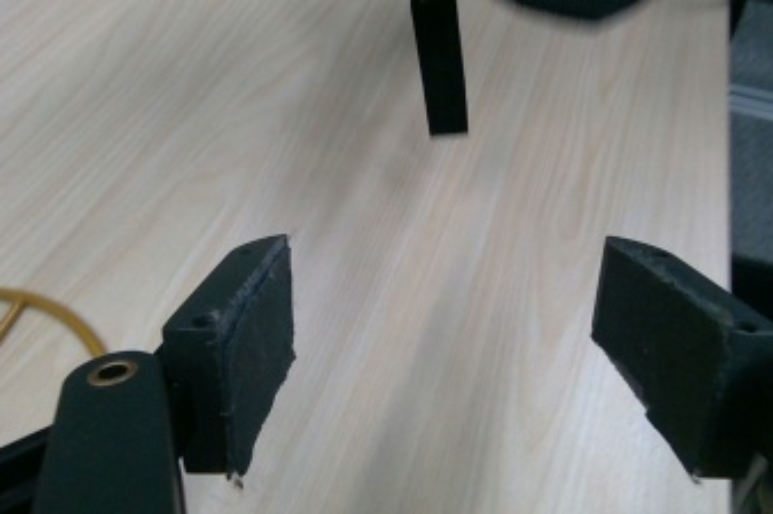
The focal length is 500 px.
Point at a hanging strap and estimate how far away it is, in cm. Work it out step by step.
Location: (441, 67)
Edges: (419, 53), (460, 50)
Apparent span = √((460 − 419)² + (53 − 50)²) = 41 px
True span ≈ 1.6 cm
Distance from the camera = focal length × true span / apparent span = 500 × 1.6 / 41 = 19.5 cm
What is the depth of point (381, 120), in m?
0.272
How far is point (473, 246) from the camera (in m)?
0.228
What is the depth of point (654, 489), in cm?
17.4
